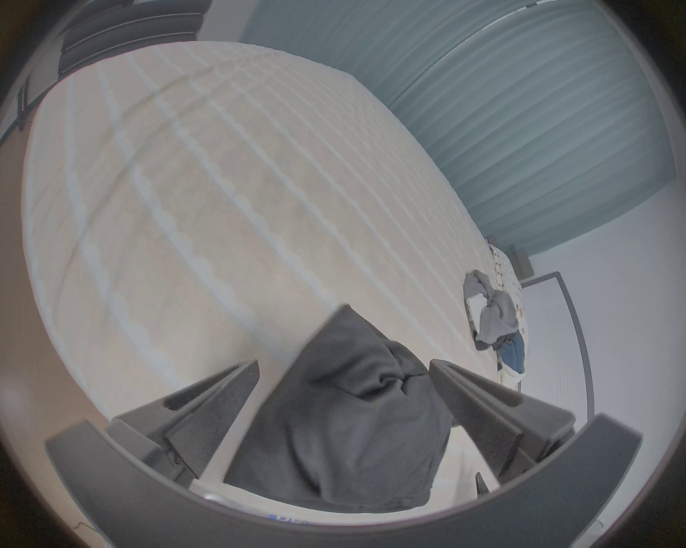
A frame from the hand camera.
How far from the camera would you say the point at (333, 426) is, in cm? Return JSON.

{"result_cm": 13.8}

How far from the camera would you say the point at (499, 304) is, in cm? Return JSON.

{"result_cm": 42.3}

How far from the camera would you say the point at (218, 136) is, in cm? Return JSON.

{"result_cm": 18.0}

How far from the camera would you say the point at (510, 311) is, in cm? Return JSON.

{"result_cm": 41.6}

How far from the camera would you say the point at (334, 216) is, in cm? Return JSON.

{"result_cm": 25.6}

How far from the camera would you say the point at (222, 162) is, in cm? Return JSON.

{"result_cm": 17.6}

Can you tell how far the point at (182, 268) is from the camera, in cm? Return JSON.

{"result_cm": 12.6}

